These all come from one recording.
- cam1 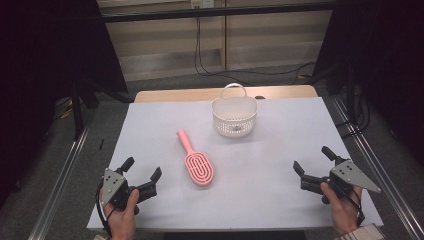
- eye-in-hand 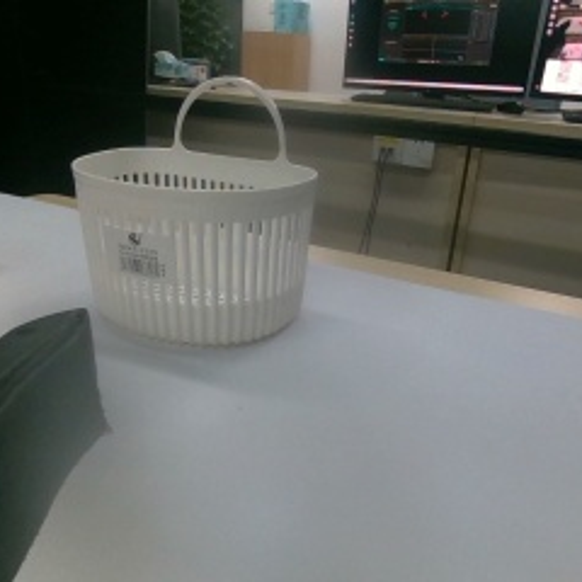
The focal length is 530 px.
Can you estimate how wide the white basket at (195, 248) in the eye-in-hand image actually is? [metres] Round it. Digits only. 0.15
